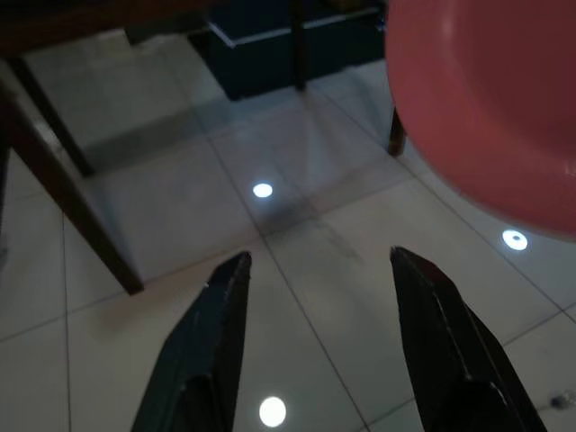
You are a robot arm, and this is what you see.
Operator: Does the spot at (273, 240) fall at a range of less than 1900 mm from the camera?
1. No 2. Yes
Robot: 2. Yes
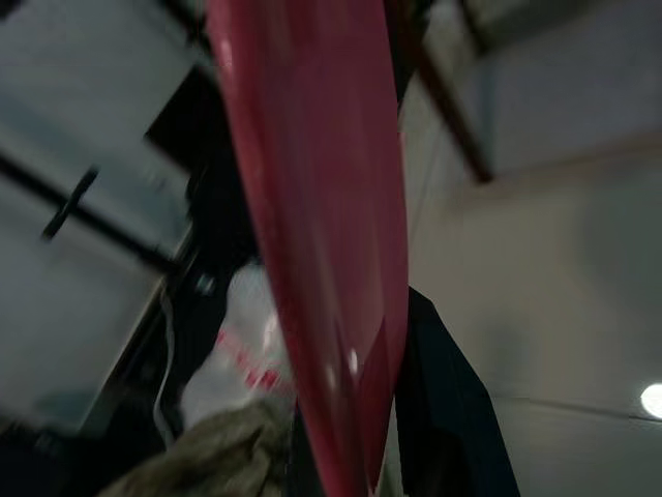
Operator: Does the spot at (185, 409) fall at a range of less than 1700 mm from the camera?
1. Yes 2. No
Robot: 1. Yes
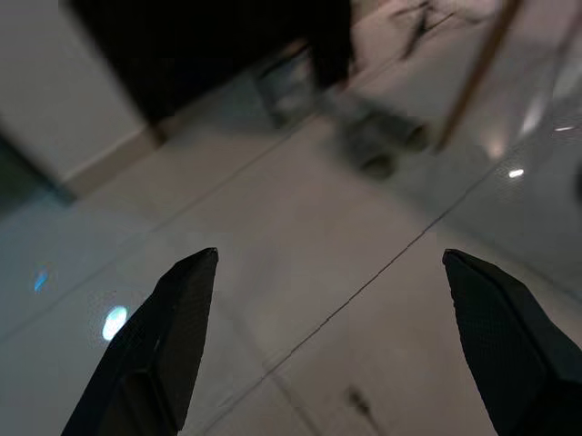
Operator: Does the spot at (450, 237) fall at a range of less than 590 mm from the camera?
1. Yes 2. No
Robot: 2. No
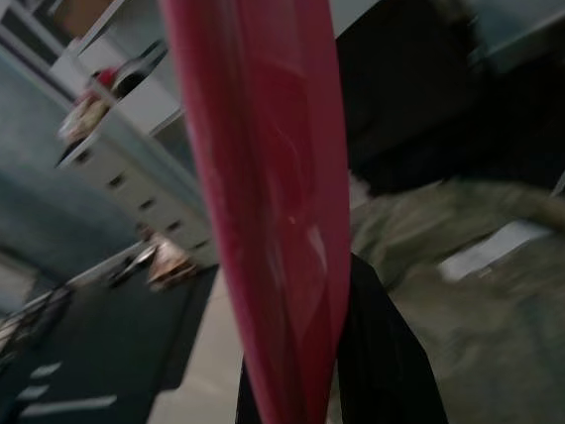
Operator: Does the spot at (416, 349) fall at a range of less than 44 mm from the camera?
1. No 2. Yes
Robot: 1. No
